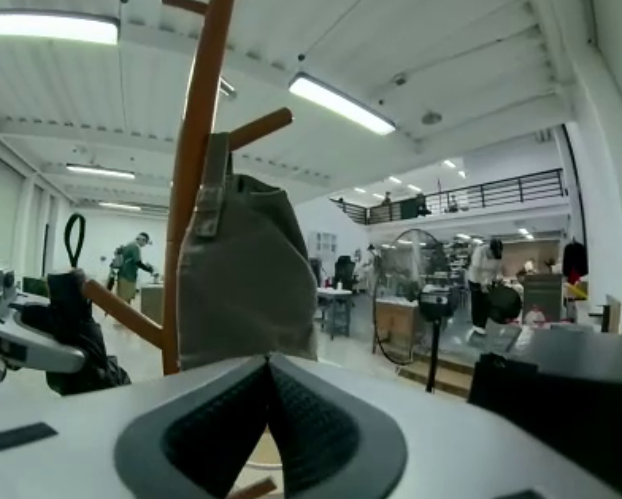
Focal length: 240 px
Question: Give the pixel coordinates of a stand.
Answer: 194,159

Question: Say the depth of the spot at pixel 95,135.
Answer: Close to 231 cm.

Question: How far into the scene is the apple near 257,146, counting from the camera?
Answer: I'd need a view that shows the apple, and this one doesn't.

